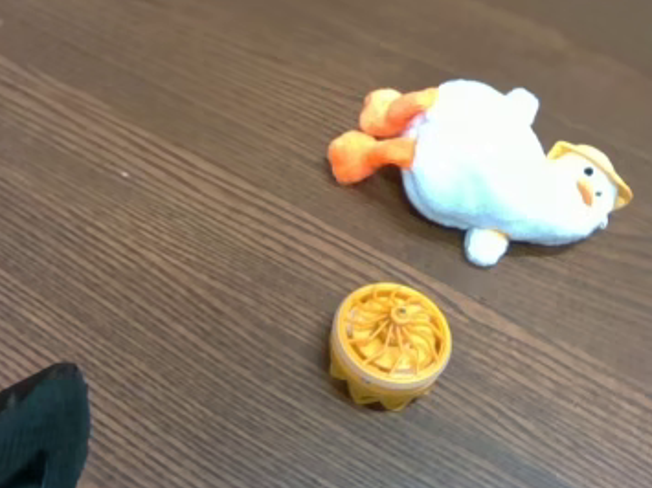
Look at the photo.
Would a ruler show the small orange disc at column 390, row 345 as wider than 7 centimeters? Answer yes or no.

no

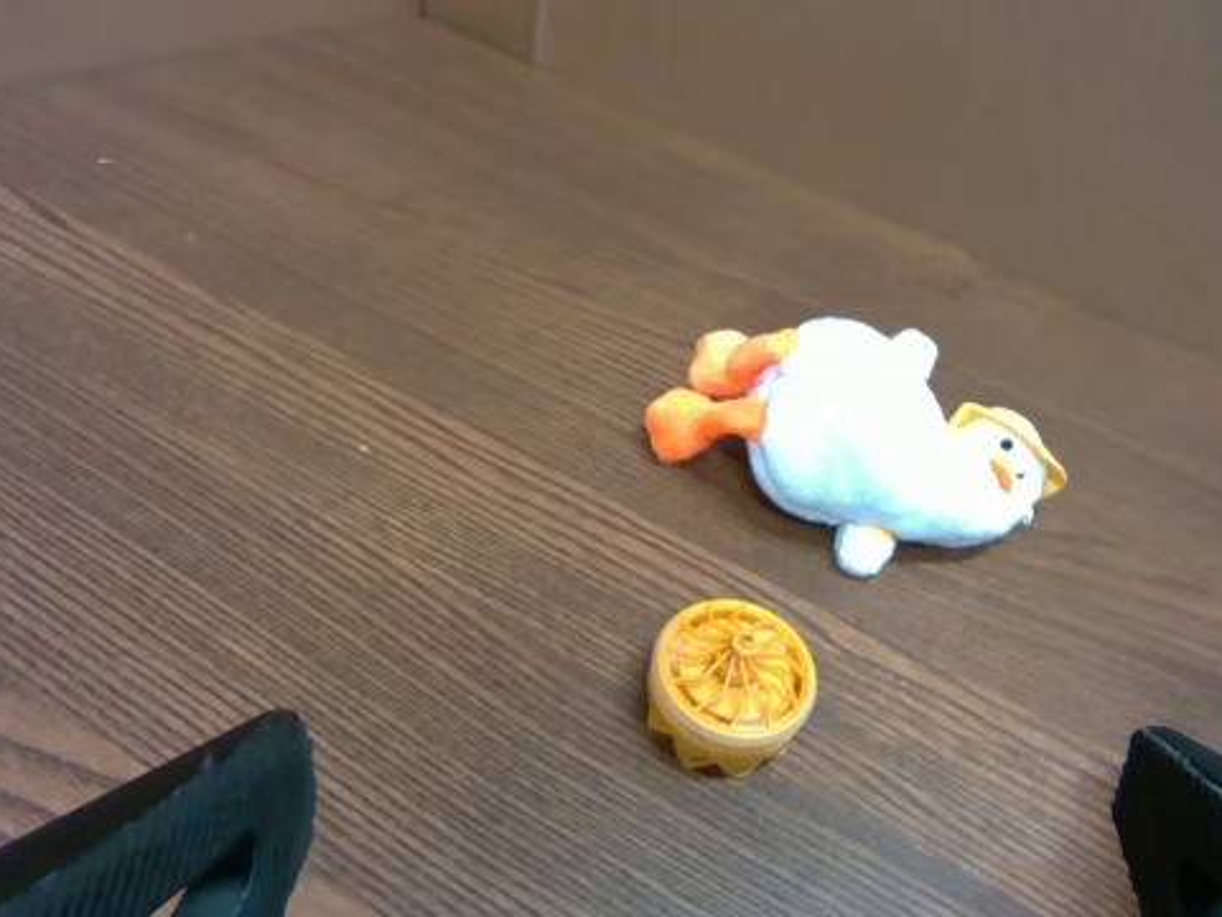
Would a ruler show the small yellow ribbed disc at column 731, row 686 as wider than 10 centimeters? Answer yes or no.

no

